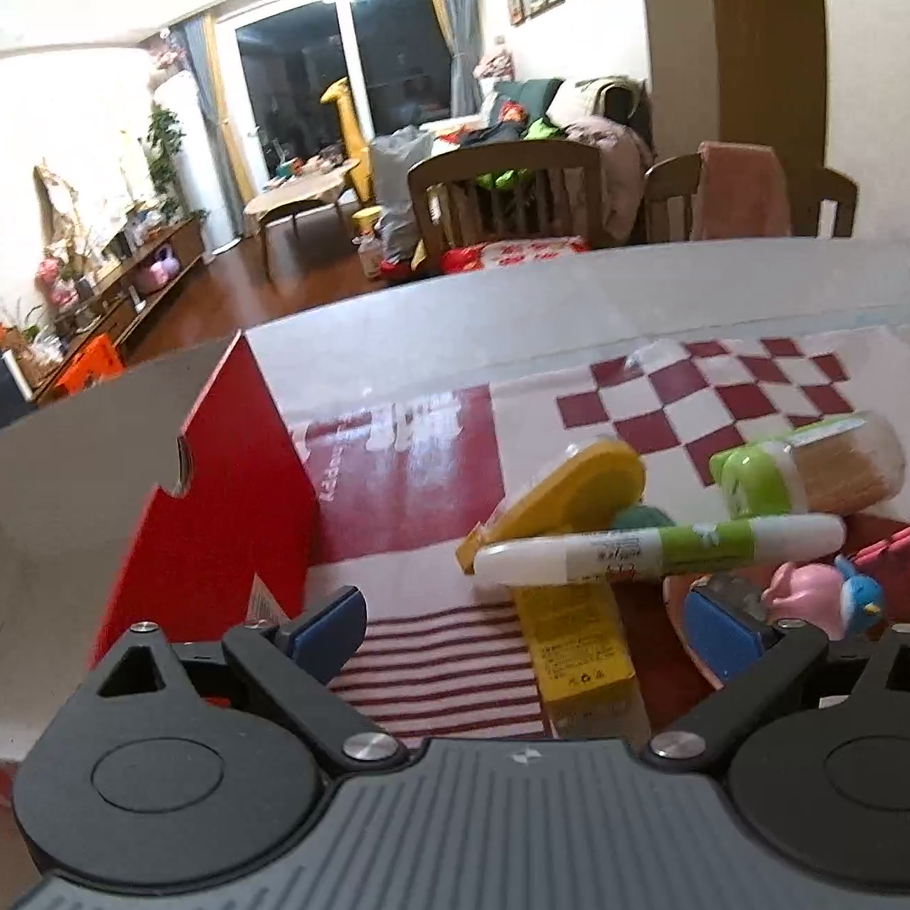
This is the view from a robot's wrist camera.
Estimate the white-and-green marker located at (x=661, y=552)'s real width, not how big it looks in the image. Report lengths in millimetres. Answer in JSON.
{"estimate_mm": 17}

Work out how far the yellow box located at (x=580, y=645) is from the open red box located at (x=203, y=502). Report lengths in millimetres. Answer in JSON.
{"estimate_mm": 140}

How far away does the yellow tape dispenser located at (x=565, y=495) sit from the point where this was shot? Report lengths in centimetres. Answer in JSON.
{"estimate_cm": 21.5}

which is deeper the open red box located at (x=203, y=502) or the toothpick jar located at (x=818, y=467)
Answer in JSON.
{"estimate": "toothpick jar"}

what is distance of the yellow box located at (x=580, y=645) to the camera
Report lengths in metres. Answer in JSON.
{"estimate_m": 0.172}

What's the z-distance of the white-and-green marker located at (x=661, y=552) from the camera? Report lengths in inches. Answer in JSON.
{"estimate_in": 7.0}

